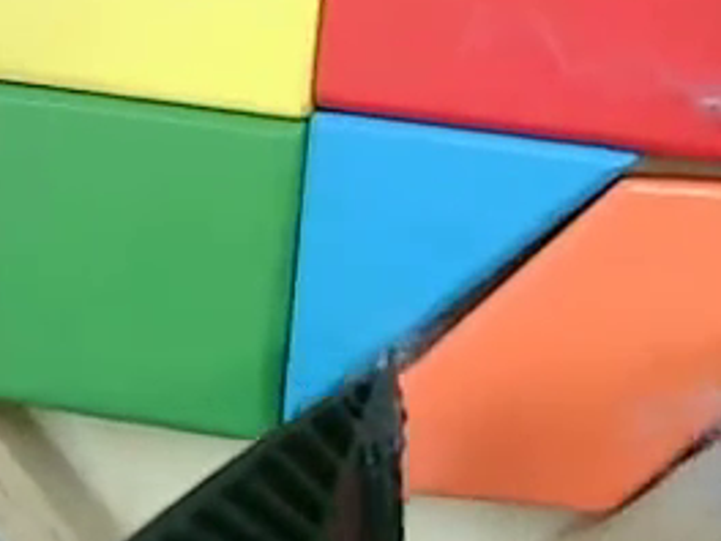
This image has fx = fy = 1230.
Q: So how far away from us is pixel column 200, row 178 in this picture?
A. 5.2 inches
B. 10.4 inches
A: A
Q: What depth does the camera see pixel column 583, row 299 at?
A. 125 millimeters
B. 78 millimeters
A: A
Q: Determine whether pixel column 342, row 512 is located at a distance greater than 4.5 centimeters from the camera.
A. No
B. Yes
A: B
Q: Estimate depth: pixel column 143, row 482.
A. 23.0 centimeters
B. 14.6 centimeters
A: B
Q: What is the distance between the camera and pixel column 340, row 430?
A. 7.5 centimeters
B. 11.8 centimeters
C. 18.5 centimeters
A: B
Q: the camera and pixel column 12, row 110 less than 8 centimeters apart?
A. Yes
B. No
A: B
